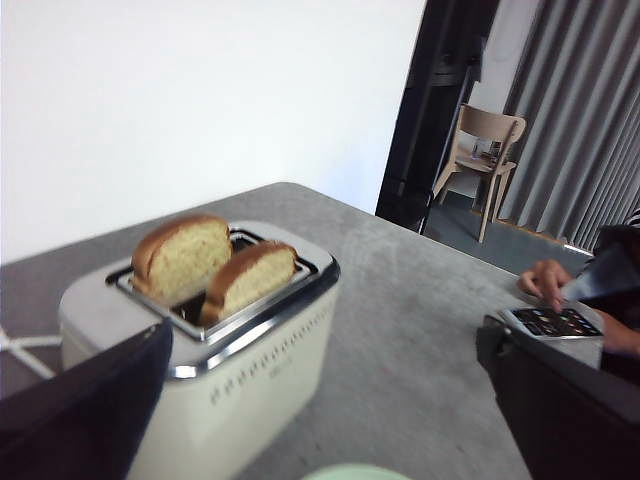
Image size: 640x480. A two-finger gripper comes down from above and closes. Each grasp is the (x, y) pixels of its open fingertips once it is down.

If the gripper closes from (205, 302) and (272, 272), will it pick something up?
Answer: No

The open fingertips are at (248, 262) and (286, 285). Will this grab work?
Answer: Yes

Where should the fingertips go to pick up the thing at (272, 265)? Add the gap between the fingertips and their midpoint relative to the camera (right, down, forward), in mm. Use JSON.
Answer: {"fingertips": [[197, 279], [284, 293]], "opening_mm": 74, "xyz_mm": [-73, 39, 384]}

